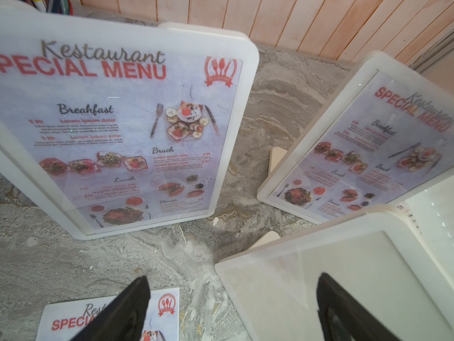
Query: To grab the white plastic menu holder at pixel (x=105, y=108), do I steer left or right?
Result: left
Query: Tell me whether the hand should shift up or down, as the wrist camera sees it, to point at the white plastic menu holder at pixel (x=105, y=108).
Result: up
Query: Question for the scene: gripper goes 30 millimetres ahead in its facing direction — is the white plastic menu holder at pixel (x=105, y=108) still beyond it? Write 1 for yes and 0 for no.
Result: 1
